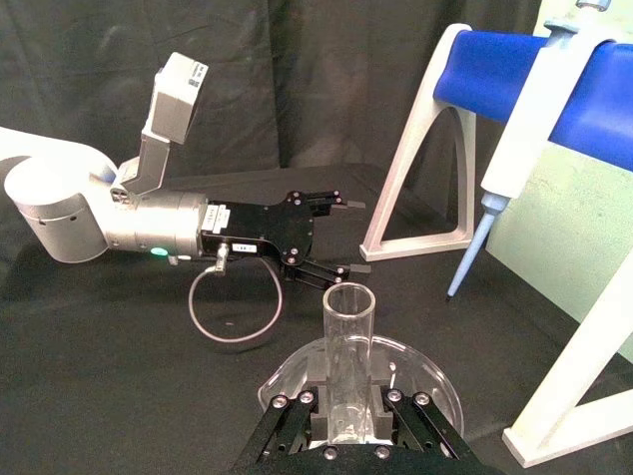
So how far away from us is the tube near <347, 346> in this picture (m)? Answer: Looking through the camera, the tube near <347, 346> is about 0.133 metres away.
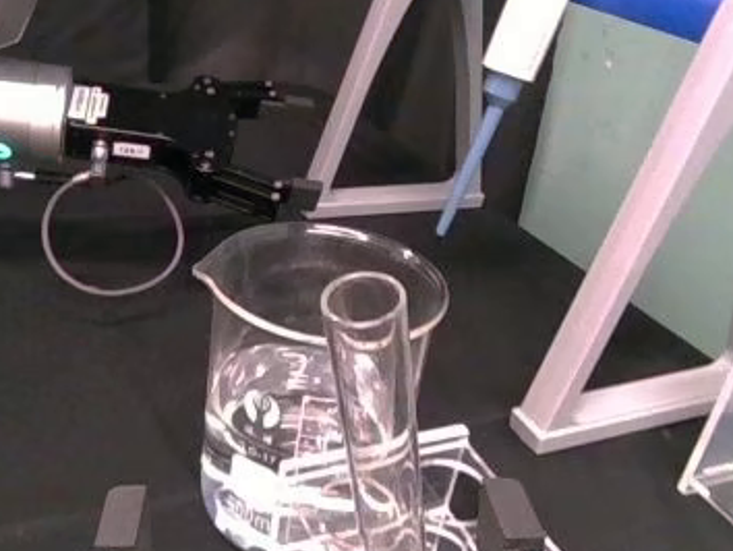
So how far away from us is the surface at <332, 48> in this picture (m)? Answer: Looking through the camera, the surface at <332, 48> is about 0.969 metres away.
